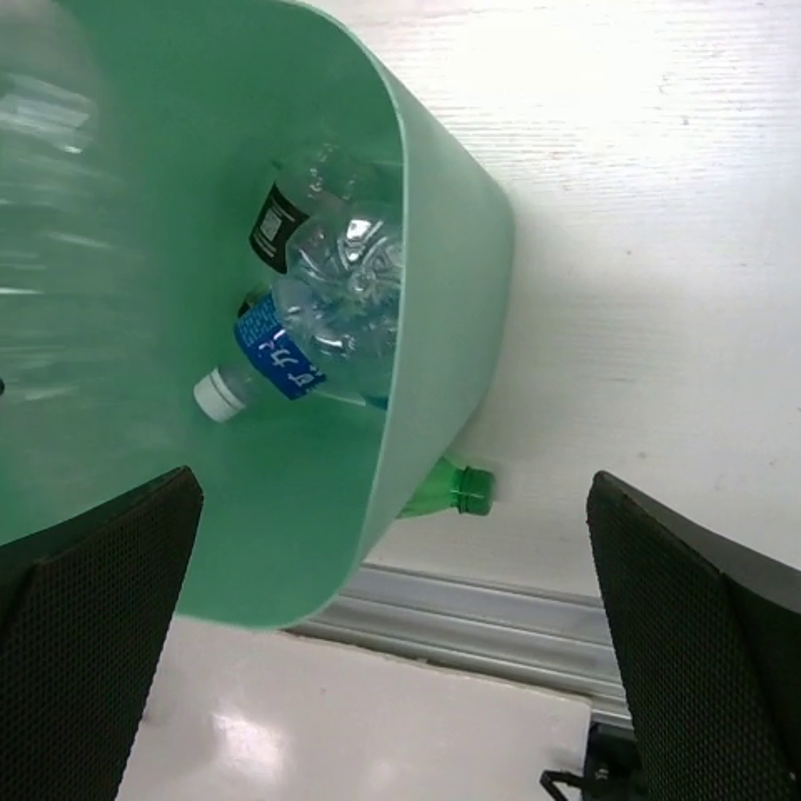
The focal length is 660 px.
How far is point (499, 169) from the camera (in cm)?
41.6
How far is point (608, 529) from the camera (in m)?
0.13
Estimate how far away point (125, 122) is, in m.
0.31
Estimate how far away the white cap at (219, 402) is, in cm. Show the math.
Physical size ≈ 3.0 cm
Endpoints: (202, 379), (231, 417)
Size in pixels = √((231 - 202)² + (417 - 379)²) = 48 px
Depth = focal length × physical size / size in pixels = 660 × 3.0 / 48 = 41.2 cm
